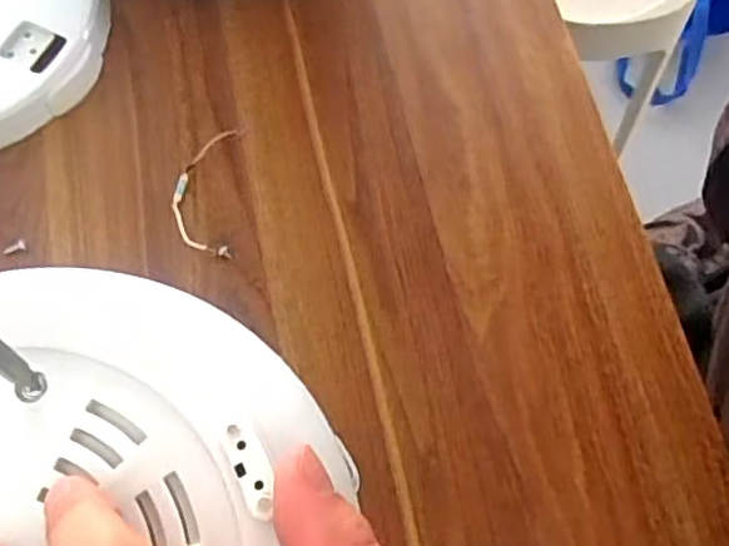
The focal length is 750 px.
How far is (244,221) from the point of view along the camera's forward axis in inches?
17.64

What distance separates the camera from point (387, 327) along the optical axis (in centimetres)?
42.6

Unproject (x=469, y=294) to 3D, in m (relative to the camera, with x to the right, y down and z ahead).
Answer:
(0.060, 0.013, 0.432)

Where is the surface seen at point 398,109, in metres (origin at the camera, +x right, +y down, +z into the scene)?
(0.022, -0.104, 0.479)

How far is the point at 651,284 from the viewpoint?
439 mm

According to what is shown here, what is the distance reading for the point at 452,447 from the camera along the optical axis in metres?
0.401

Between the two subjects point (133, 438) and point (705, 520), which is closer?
point (133, 438)

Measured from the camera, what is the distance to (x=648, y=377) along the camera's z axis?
16.37 inches

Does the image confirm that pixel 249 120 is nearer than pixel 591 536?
No

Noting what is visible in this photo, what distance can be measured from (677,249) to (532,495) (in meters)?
0.209

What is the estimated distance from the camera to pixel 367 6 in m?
0.506

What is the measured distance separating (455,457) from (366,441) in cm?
4.8

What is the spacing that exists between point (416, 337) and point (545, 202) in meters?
0.116

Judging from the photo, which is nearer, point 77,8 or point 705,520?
point 705,520

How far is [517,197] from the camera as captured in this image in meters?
0.454

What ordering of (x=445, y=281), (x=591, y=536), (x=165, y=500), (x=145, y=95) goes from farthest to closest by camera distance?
1. (x=145, y=95)
2. (x=445, y=281)
3. (x=591, y=536)
4. (x=165, y=500)

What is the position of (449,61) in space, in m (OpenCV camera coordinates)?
(0.056, -0.139, 0.496)

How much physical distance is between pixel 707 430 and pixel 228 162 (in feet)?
1.026

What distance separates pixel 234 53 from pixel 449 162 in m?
0.157

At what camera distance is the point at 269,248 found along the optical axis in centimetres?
44.3

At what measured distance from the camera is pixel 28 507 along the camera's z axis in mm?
210

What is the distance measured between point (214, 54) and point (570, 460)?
0.331 metres

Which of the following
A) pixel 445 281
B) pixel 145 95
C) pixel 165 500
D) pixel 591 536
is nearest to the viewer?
pixel 165 500
